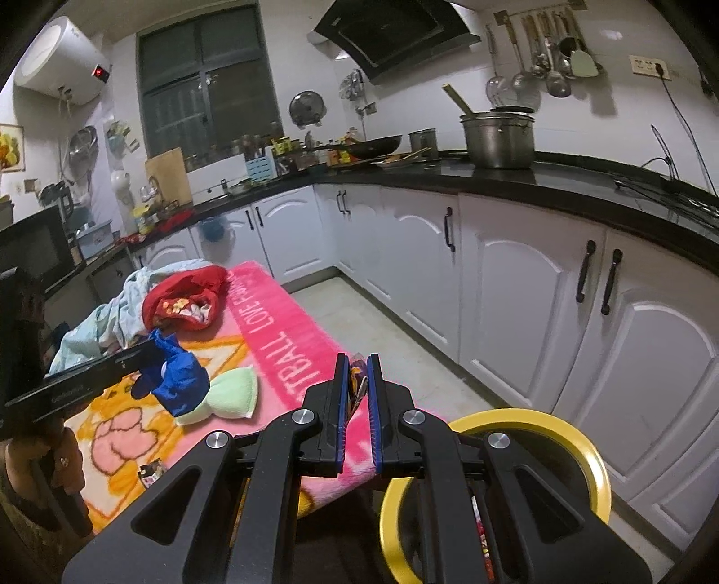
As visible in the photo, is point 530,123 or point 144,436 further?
point 530,123

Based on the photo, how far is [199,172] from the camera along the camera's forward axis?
175.6cm

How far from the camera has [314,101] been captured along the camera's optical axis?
184.0 centimetres

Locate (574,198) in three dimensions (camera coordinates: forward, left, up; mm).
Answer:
(339, -370, 164)

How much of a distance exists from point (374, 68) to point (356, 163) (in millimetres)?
749

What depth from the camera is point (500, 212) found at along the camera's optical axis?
533mm

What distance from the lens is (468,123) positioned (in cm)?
63.5

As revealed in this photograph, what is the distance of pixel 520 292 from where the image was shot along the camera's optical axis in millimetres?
563

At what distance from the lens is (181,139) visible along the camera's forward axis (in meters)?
1.666

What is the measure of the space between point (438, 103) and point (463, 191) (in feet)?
3.022

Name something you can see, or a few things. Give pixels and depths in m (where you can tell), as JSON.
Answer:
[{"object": "small wrapper", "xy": [150, 471]}, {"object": "yellow-rimmed bin", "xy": [579, 444]}, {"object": "thin colourful snack wrapper", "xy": [358, 375], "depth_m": 0.118}, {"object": "light blue cloth", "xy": [94, 324]}]

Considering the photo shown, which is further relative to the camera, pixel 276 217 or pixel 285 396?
pixel 276 217

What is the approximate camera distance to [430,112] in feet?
3.991

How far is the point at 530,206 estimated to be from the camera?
0.453m

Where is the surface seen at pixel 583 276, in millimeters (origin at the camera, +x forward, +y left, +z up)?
(373, -409, 34)

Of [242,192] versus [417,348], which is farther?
[242,192]

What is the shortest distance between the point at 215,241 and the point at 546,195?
5.344 ft

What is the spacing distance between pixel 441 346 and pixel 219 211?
4.655ft
